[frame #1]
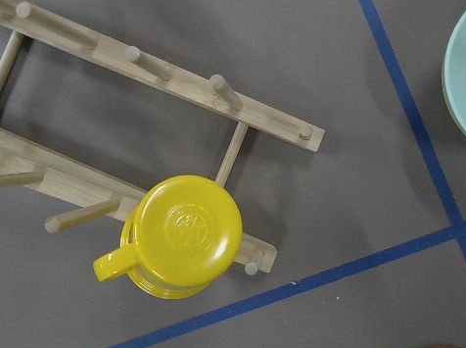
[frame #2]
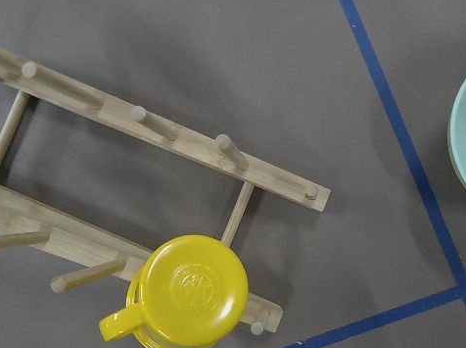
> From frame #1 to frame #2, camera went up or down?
up
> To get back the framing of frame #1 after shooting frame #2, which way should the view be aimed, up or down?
down
